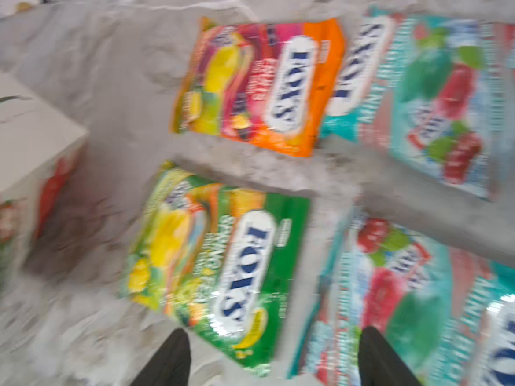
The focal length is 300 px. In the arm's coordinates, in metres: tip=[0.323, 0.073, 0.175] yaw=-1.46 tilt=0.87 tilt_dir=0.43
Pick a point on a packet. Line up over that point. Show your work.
Packet: pixel (215, 250)
Where the gripper would land: (334, 313)
Error right in the image ~ -0.102 m
Error up in the image ~ 0.046 m
Image right, in the arm's axes = (cos(yaw), sin(yaw)) = (cos(-1.46), sin(-1.46)) = (0.111, -0.994)
Image up, in the arm's axes = (-sin(yaw), cos(yaw)) = (0.994, 0.111)
Move = error right * image right + error up * image up = -0.102 * (0.111, -0.994) + 0.046 * (0.994, 0.111) = (0.034, 0.106) m
Target = tip + move = (0.323, 0.073) + (0.034, 0.106) = (0.357, 0.179) m
Length of the move = sqrt(0.034**2 + 0.106**2) = 0.111 m
Lined up before moving (within 0.02 m)? 0.111 >= 0.02, so no
